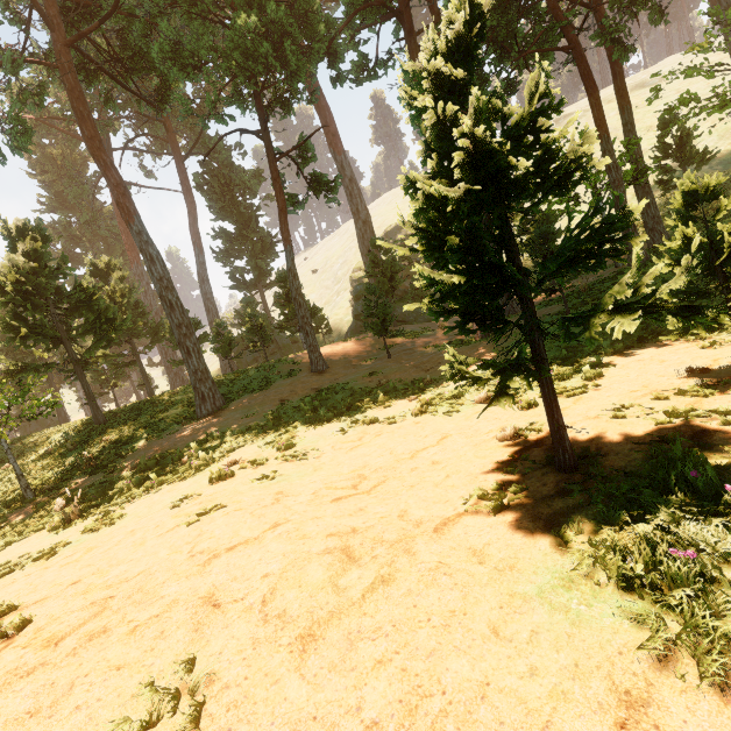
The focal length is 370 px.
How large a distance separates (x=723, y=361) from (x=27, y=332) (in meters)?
24.7

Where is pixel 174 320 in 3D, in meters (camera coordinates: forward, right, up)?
(16.51, -8.52, 1.98)

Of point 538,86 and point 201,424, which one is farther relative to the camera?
point 201,424

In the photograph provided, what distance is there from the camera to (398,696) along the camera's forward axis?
269cm

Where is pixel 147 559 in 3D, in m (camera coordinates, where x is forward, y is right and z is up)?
(5.45, -3.20, -2.84)

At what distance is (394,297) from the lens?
88.6 feet

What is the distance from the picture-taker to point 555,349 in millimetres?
13277

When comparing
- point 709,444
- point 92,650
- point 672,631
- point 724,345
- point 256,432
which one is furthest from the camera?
point 256,432

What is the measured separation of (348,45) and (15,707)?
23.9 metres

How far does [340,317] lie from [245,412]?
28953 mm

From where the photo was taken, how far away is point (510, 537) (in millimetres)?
4184

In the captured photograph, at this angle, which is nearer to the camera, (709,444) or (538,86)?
(538,86)

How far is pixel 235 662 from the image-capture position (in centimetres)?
321

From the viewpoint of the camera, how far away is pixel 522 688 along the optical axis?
2.55 m

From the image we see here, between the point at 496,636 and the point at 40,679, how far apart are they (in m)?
4.18

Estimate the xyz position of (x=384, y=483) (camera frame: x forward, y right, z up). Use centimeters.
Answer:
(672, 34, -213)

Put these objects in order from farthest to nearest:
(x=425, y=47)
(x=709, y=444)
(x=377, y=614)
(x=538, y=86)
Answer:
(x=709, y=444) > (x=425, y=47) > (x=538, y=86) > (x=377, y=614)

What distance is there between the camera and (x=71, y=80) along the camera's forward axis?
15618mm

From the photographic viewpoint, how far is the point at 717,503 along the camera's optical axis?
12.3ft

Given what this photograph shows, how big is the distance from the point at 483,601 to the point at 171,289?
17110 mm

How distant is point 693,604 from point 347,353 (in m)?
18.3

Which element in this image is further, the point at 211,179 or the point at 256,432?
the point at 211,179

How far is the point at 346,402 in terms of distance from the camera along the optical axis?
14126 mm
